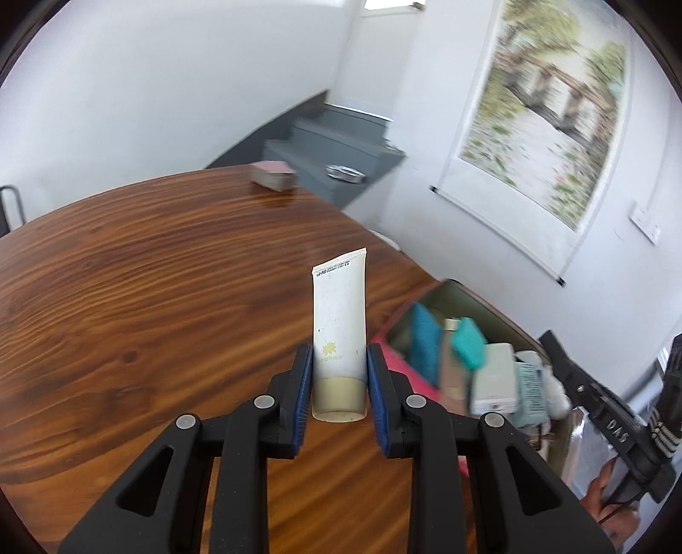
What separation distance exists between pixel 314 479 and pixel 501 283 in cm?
120.7

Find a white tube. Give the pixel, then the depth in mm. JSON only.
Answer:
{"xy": [340, 328], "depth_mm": 116}

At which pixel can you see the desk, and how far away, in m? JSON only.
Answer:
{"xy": [149, 298], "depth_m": 0.259}

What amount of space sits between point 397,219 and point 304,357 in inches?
58.51

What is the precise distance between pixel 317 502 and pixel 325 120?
7.302ft

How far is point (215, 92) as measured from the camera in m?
1.225

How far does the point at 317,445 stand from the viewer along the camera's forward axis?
191 mm

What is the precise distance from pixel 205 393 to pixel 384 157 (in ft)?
4.543

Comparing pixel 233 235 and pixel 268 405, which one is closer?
pixel 268 405

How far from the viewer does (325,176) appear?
1307mm

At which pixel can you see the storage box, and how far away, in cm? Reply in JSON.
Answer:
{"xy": [452, 290], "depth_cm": 31.8}

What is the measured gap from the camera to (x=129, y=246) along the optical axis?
0.314 m

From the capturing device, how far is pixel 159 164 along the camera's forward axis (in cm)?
130.7

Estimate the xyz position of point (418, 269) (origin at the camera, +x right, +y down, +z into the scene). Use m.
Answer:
(0.142, -0.029, 0.442)

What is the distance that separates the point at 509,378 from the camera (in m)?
0.184

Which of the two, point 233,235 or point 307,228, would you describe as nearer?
point 233,235

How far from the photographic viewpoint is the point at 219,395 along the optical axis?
203 millimetres

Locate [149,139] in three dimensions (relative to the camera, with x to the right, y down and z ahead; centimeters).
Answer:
(-118.4, -92.7, 115.4)

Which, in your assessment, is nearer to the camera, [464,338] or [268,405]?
[268,405]

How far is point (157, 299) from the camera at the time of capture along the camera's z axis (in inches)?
10.29
